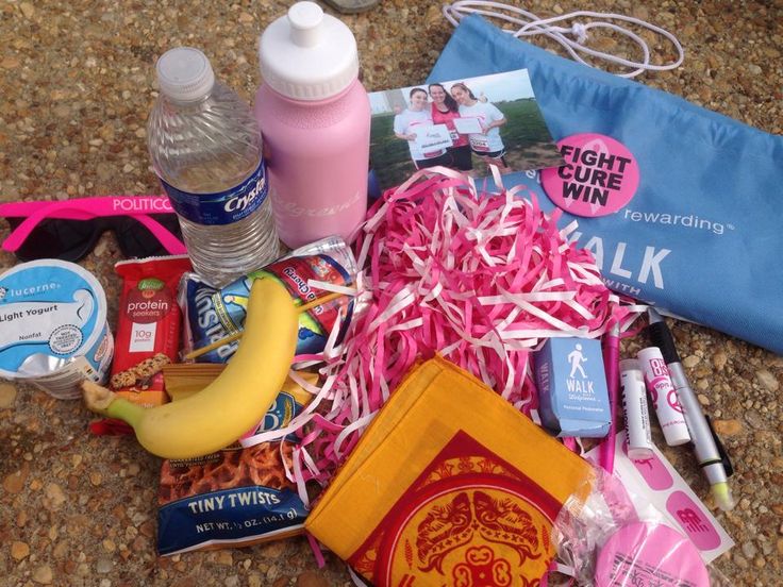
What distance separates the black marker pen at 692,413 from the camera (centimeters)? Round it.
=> around 69 cm
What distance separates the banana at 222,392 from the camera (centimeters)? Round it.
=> around 60 cm
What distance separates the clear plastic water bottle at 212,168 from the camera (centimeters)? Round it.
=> around 63 cm
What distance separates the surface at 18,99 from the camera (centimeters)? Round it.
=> around 80 cm
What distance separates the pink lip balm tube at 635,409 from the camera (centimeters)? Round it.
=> around 68 cm
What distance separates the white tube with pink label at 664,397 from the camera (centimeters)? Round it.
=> around 69 cm
